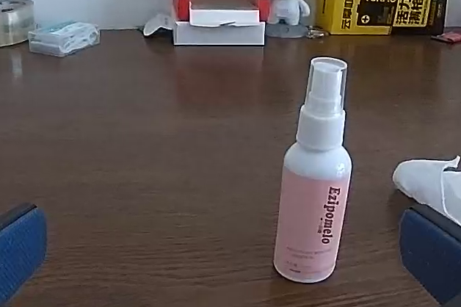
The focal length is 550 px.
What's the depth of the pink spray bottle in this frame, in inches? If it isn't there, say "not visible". ~10 in
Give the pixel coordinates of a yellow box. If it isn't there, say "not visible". (385, 6)
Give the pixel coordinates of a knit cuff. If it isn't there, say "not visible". not visible
